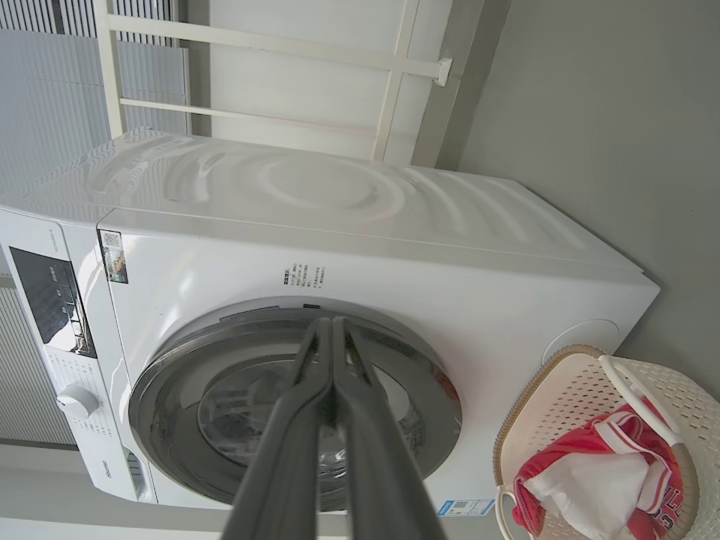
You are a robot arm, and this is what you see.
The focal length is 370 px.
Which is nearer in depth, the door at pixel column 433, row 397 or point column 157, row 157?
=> The door at pixel column 433, row 397
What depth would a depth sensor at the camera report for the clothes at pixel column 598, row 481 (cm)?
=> 41.8 cm
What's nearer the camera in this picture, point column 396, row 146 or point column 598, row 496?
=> Point column 598, row 496
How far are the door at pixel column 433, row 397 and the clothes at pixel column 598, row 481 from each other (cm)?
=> 19.0 cm
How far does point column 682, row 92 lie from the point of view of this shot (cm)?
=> 50.8 cm
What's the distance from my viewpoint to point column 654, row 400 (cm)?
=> 37.4 cm
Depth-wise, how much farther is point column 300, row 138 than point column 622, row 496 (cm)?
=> 79.8 cm
